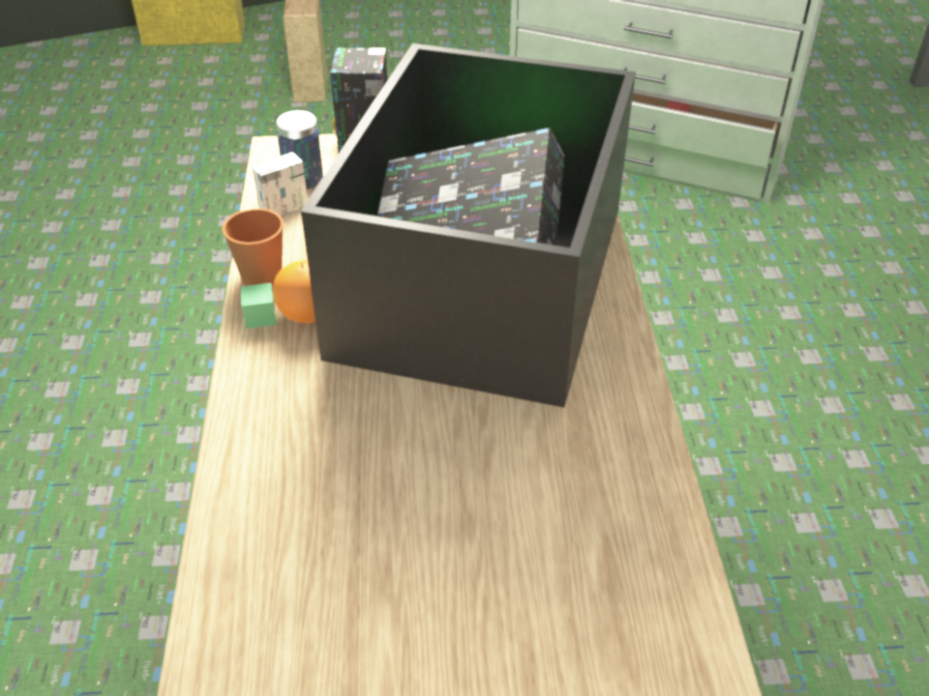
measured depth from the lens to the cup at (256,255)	4.2 ft.
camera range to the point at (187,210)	9.0 ft.
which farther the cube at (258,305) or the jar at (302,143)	The jar.
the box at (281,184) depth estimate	4.6 ft.
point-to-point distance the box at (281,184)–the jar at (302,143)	0.2 ft.
